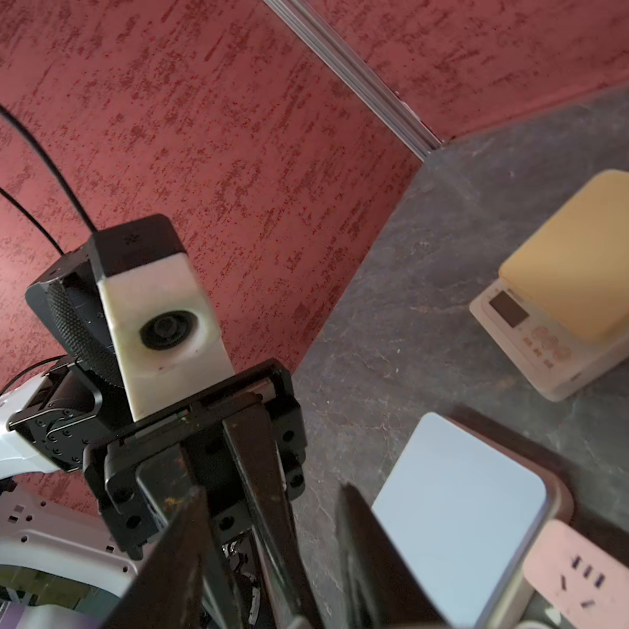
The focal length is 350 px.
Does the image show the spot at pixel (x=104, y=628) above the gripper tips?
no
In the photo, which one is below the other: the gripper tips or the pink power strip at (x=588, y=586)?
the pink power strip at (x=588, y=586)
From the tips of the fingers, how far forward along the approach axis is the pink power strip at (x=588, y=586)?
5.9 centimeters
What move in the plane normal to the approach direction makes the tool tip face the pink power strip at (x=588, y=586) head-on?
right: 19.3 centimeters / down: 14.7 centimeters
